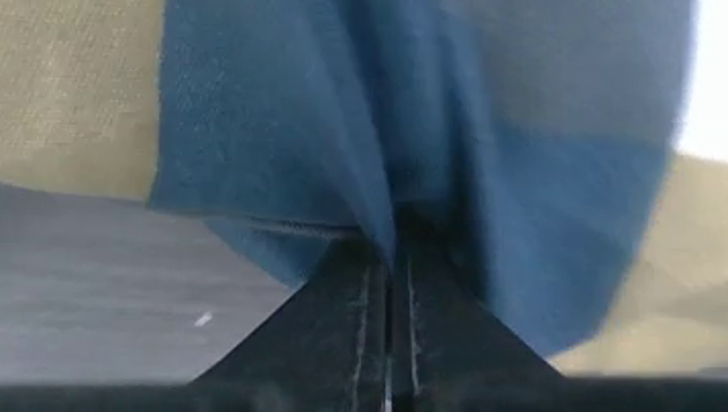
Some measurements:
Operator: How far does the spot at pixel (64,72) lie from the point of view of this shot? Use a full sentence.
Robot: The distance from the camera to the spot at pixel (64,72) is 19.4 centimetres.
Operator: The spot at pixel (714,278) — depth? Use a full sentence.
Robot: From where the picture was taken, the spot at pixel (714,278) is about 21.7 centimetres away.
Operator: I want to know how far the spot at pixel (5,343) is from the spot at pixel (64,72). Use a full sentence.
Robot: Measured point to point, the spot at pixel (5,343) and the spot at pixel (64,72) are 8.8 centimetres apart.
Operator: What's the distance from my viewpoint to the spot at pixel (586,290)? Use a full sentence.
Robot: The depth of the spot at pixel (586,290) is 20.0 centimetres.
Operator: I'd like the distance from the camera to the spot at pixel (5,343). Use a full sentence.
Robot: The estimated depth of the spot at pixel (5,343) from the camera is 24.3 centimetres.
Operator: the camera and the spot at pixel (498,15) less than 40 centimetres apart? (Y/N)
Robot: Y
